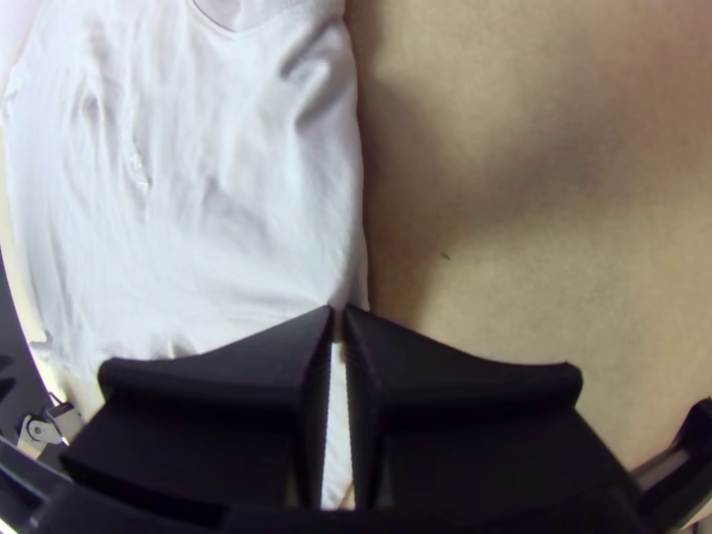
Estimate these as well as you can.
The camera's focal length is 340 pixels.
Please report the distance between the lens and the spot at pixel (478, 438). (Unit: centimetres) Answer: Looks like 3.9 centimetres.
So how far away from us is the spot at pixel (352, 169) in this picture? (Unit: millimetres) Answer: The camera is 119 millimetres from the spot at pixel (352, 169).
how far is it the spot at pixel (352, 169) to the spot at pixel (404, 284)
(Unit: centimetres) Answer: I get 4.9 centimetres.
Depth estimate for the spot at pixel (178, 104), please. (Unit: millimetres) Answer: About 149 millimetres.
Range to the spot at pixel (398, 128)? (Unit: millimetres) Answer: 117 millimetres.
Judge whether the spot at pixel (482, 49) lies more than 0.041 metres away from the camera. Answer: yes
